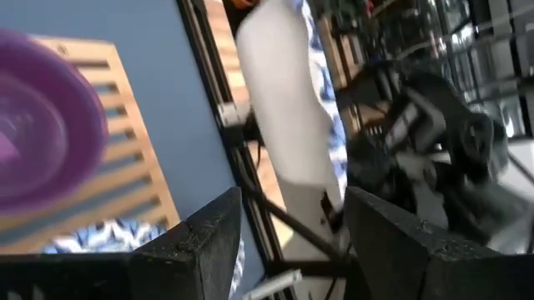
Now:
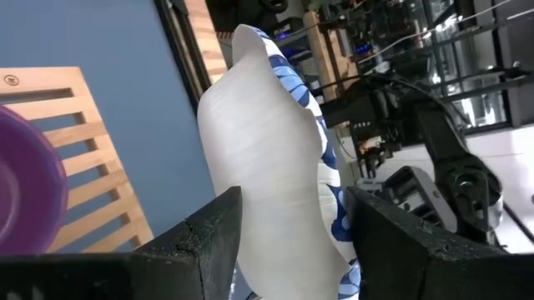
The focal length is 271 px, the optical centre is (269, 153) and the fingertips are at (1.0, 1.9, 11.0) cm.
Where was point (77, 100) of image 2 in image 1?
[112, 72]
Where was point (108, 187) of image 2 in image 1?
[135, 149]
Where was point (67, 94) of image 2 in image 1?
[104, 68]
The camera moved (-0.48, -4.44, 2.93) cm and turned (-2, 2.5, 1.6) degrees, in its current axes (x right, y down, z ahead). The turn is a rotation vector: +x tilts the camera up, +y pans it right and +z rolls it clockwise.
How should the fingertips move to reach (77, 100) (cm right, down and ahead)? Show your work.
Same point in image 1: (112, 72)
Lens distortion: small
Corrected for the turn = (112, 72) rotated by (2, -2.5, -1.6) degrees = (91, 64)
Shift in y = 64 - 100 = -36 px
Pixels from centre = 64 - 153 = -89 px
Depth = (focal length * move down - pixels from centre * move ahead) / shift = (271 * (-4.44) - (-89) * 2.93) / (-36) = (-1203.24 - (-260.77)) / (-36) = -942.47 / (-36) = 26.2 cm
Right of the camera: about -18.8 cm
Down from the camera: about -5.2 cm
Offset = (right, down, depth) - fingertips = (-18.8, -5.2, 26.2) - (1.0, 1.9, 11.0) = (-19.8, -7.1, 15.2) cm
Between the fingers? no
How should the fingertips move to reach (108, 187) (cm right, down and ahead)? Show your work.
Same point in image 1: (135, 149)
Lens distortion: small
Corrected for the turn = (135, 149) rotated by (2, -2.5, -1.6) degrees = (120, 143)
Shift in y = 143 - 187 = -44 px
Pixels from centre = 143 - 153 = -10 px
Depth = (focal length * move down - pixels from centre * move ahead) / shift = (271 * (-4.44) - (-10) * 2.93) / (-44) = (-1203.24 - (-29.3)) / (-44) = -1173.94 / (-44) = 26.7 cm
Right of the camera = (x - centre x) * depth / focal length = (108 - 269) * 26.7 / 271 = -15.9 cm
Down from the camera = (y - centre y) * depth / focal length = (187 - 153) * 26.7 / 271 = 3.3 cm
Offset = (right, down, depth) - fingertips = (-15.9, 3.3, 26.7) - (1.0, 1.9, 11.0) = (-16.9, 1.4, 15.7) cm
Between the fingers? no
